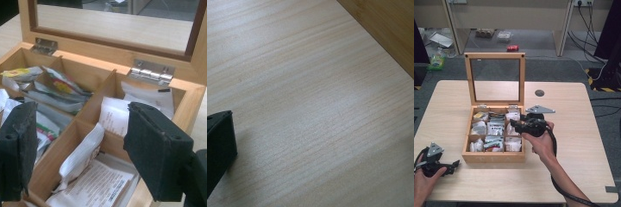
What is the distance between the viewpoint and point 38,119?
0.188 m

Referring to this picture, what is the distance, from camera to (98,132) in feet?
0.553

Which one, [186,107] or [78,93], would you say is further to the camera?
[78,93]

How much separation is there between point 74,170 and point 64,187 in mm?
28

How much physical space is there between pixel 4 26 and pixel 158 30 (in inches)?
16.30

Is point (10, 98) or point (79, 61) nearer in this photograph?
point (10, 98)

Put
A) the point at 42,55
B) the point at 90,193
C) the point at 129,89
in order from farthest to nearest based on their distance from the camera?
1. the point at 42,55
2. the point at 129,89
3. the point at 90,193

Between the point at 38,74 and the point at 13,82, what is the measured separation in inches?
1.24

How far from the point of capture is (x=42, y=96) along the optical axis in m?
0.204

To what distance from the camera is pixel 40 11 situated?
0.265m

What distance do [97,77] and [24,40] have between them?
0.123 meters

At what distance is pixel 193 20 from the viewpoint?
19.0 centimetres

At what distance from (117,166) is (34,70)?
0.151m

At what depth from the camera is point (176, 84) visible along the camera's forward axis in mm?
205

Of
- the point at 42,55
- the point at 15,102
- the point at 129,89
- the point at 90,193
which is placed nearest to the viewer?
the point at 90,193

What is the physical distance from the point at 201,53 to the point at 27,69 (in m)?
0.185

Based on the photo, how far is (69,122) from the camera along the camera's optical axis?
18.8cm

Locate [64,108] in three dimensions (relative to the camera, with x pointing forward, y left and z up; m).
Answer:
(0.194, 0.036, -0.005)

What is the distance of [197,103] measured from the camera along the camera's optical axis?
0.189m

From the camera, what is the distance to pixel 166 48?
21.1cm

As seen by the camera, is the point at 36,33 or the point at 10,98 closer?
the point at 10,98

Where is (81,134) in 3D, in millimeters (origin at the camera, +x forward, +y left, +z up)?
(198, 21, -28)

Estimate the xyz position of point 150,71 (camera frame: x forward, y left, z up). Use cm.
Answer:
(22.0, -4.3, 3.1)
